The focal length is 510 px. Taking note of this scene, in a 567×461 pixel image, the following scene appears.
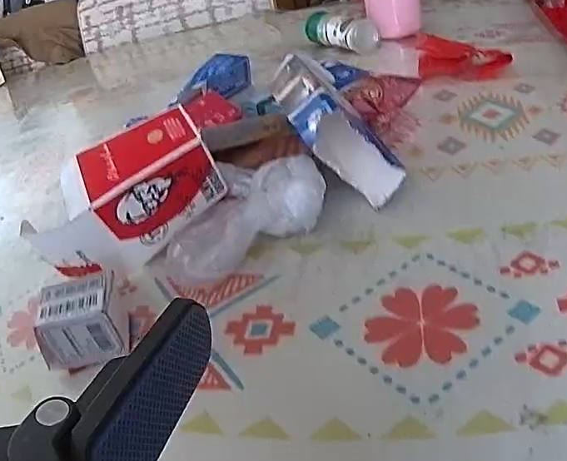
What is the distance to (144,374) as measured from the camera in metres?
0.09

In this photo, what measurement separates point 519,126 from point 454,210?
0.377 feet

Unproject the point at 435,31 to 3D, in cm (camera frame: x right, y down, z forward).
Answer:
(18.1, -24.5, 57.3)

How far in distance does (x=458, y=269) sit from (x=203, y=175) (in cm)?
15.9

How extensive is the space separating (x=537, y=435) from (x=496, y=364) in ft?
0.13

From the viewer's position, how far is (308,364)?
23.9 cm

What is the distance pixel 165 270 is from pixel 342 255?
0.380 feet

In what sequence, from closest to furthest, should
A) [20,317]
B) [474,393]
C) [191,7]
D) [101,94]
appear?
[474,393] < [20,317] < [101,94] < [191,7]

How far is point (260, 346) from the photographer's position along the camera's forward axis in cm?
25.5

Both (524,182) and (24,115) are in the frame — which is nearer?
(524,182)

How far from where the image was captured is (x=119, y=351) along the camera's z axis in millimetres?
268

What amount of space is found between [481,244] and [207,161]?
0.17 meters

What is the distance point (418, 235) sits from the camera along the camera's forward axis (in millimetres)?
288

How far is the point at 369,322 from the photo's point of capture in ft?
0.81

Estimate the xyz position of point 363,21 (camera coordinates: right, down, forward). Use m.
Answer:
(0.083, -0.233, 0.533)

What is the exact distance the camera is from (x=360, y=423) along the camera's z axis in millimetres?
205

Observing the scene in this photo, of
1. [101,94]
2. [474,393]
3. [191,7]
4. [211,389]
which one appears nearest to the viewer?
[474,393]

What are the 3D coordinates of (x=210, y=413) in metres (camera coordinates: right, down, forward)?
(-0.038, 0.086, 0.230)

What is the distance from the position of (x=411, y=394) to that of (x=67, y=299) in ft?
0.60

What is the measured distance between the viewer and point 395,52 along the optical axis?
540 mm

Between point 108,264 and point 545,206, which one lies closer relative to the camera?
point 545,206

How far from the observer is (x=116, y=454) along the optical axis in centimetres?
7.8

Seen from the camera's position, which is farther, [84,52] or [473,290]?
[84,52]
